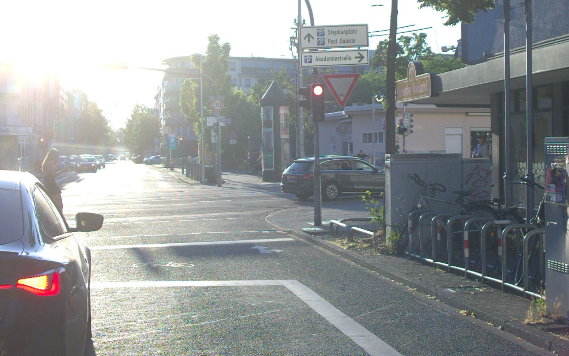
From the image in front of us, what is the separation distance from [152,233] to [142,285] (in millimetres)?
8414

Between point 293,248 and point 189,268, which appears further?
point 293,248

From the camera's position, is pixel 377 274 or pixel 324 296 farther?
pixel 377 274

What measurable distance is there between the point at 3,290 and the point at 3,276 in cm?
13

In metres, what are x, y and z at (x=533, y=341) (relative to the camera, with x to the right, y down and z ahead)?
(2.13, 1.41, 8.63)

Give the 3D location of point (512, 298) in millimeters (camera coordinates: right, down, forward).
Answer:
(2435, 1298, 10754)

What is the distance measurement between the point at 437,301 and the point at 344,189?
2198 centimetres

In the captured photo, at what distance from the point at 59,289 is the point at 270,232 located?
636 inches

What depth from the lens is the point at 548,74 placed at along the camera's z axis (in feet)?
56.7

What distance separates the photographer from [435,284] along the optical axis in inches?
471

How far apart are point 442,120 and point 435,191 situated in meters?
42.8

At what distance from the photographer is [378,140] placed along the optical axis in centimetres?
5818

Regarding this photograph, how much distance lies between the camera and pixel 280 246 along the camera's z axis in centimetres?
1773

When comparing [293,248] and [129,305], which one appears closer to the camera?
[129,305]

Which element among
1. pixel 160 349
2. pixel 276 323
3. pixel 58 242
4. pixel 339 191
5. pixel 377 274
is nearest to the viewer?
pixel 58 242

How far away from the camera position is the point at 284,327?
9.36m

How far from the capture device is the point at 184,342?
861 centimetres

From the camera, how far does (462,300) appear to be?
422 inches

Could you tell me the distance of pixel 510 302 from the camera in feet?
34.1

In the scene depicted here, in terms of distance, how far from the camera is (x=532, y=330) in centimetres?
883

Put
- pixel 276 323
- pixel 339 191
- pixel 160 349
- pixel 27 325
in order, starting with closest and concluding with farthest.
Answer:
pixel 27 325
pixel 160 349
pixel 276 323
pixel 339 191

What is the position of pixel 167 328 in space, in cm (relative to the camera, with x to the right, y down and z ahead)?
(-104, 139, 924)

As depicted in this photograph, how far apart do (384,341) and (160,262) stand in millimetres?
6904
